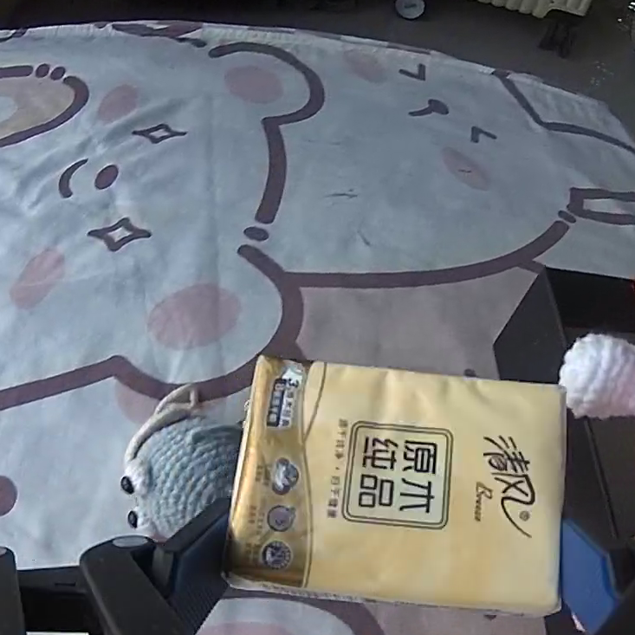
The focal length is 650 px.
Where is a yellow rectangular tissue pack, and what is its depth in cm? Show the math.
Position in the image: (376, 484)
Edge pixels: (238, 470), (561, 501)
Apparent size = sqrt((561 - 238)^2 + (501 - 470)^2) = 324 px
True size ≈ 6.5 cm
Depth = focal length * true size / apparent size = 650 * 6.5 / 324 = 13.0 cm
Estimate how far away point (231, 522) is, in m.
0.126
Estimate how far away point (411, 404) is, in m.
0.130
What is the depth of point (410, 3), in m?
0.929
